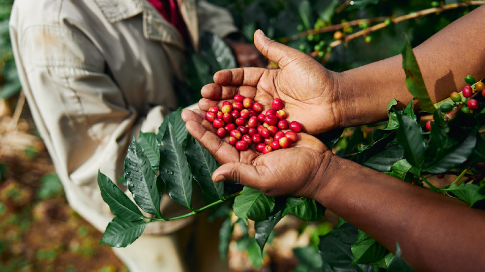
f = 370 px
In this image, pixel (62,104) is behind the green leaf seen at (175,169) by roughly 13.3 cm.
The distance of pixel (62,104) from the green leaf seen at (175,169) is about 24.2 cm.
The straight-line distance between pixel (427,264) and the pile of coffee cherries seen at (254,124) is 26.6 cm.
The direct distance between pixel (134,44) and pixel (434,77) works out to 43.0 cm.
